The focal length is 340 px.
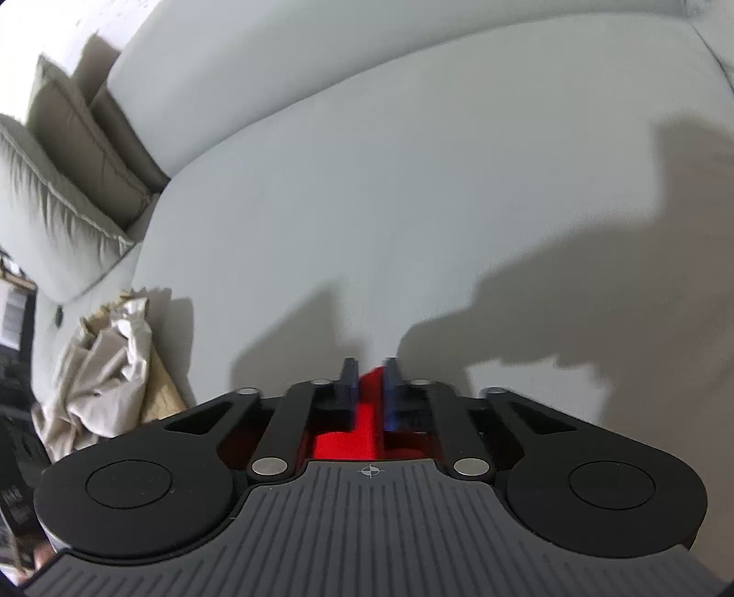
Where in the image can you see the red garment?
(349, 436)

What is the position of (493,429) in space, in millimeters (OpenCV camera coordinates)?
(31, 33, 78)

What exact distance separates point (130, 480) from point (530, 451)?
0.081m

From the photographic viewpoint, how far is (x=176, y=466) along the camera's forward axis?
0.052 m

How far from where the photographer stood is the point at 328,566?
0.121ft

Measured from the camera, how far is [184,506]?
0.142 ft

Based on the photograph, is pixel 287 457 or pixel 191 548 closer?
pixel 191 548

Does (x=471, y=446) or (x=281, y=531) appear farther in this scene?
(x=471, y=446)

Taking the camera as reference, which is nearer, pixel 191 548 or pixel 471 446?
pixel 191 548

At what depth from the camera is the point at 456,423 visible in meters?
0.075

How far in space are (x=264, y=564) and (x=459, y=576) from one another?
27 millimetres

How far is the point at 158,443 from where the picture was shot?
0.058m

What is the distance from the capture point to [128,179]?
509mm

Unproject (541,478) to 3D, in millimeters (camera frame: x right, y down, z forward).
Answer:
(31, 33, 51)

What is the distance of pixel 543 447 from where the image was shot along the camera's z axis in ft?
0.197

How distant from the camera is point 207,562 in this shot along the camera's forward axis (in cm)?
3.4

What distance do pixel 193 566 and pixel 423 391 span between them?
79mm
